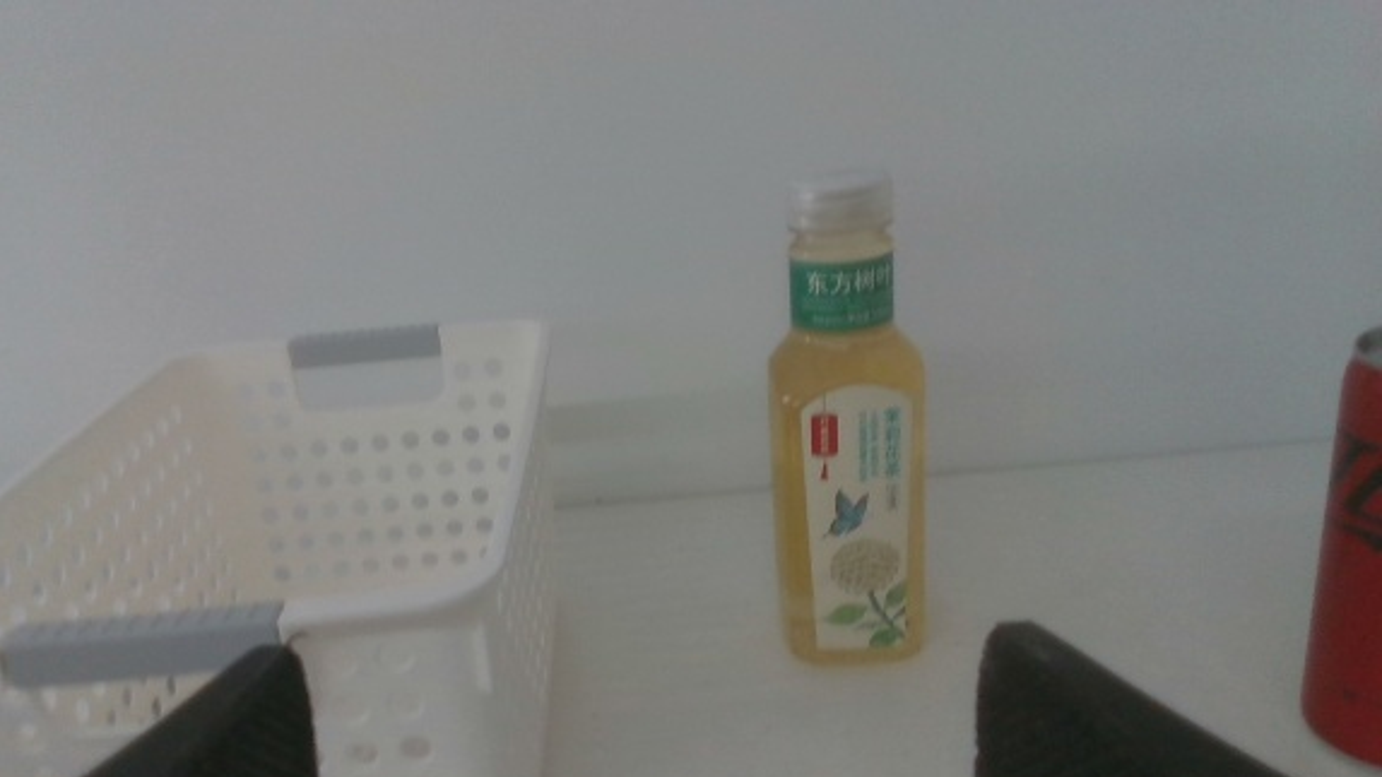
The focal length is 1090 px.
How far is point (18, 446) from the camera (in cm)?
62.3
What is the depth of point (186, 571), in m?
0.484
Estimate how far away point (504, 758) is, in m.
0.320
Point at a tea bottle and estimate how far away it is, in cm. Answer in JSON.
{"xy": [846, 434], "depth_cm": 41.1}
